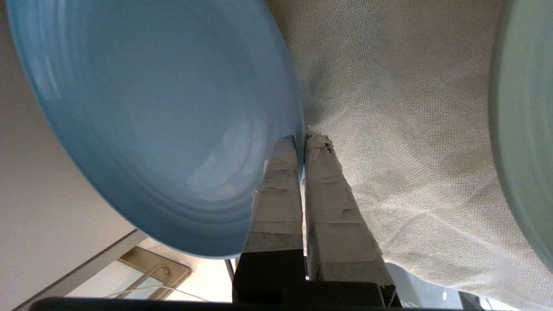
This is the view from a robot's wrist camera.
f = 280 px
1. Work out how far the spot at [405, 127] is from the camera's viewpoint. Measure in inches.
4.3in.
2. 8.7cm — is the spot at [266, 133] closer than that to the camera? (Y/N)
N.
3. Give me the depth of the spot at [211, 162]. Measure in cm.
19.0cm.
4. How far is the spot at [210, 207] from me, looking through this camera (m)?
0.206m.
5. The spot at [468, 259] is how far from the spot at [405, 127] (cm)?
7.4cm.
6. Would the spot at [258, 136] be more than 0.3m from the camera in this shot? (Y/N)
N.
